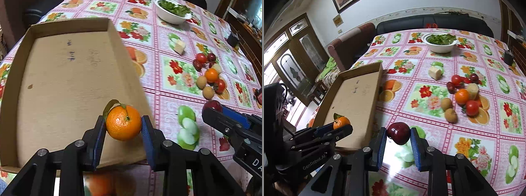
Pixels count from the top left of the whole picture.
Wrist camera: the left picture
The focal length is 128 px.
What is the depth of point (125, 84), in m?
0.217
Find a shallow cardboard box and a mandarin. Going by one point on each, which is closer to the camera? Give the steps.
Shallow cardboard box: pixel (63, 85), depth ~ 19.6 cm
Mandarin: pixel (123, 125), depth ~ 10.3 cm
Depths: 10.3 < 19.6
Closer: mandarin
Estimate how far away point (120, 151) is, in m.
0.156
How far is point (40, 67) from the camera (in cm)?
20.8
